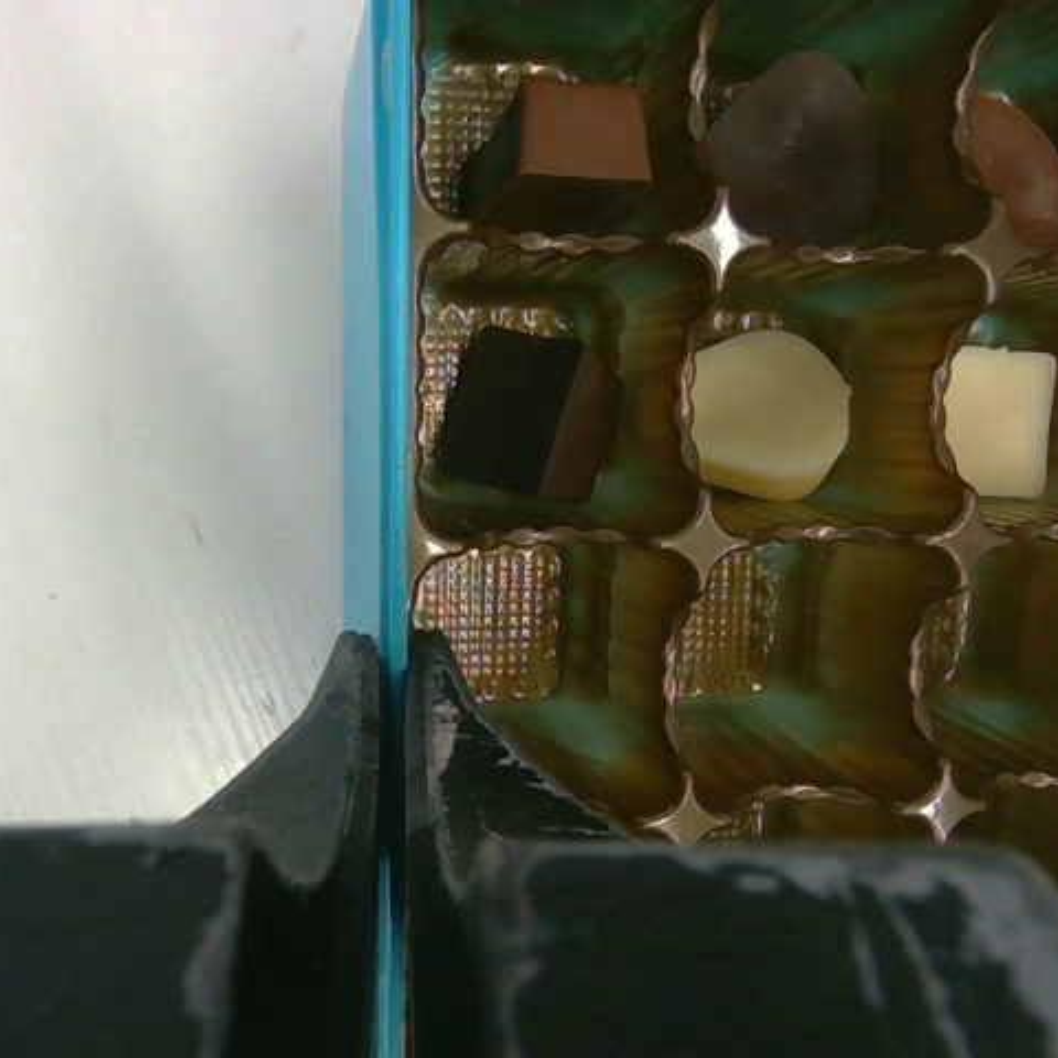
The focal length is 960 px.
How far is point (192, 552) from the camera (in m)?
0.228
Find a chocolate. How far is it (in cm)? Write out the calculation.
Location: (530, 417)
Endpoints: (453, 389), (614, 437)
Size in pixels = sqrt((614 - 453)^2 + (437 - 389)^2) = 168 px
Real size ≈ 3.8 cm
Depth = focal length * real size / size in pixels = 960 * 3.8 / 168 = 21.7 cm
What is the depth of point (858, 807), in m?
0.205
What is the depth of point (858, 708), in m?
0.214
